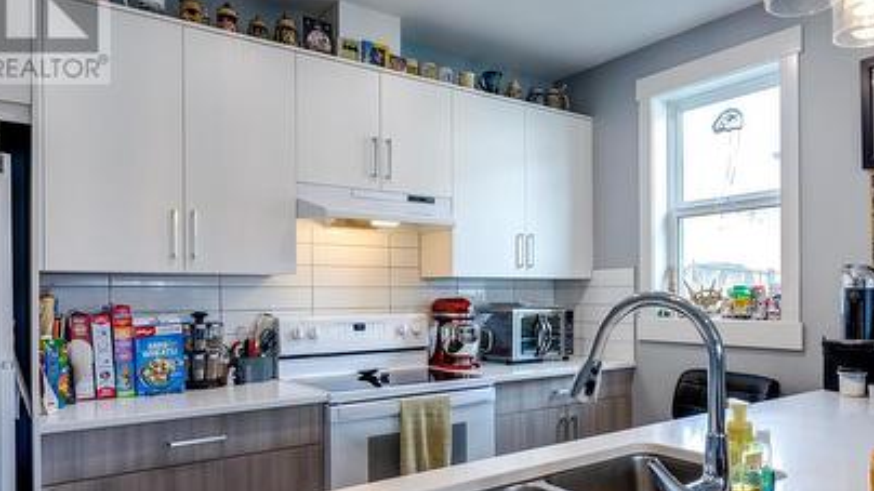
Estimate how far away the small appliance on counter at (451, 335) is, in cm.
295.5
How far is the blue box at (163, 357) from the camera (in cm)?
231.6
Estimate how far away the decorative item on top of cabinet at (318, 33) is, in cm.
266.6
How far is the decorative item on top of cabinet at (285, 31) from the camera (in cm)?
257.6
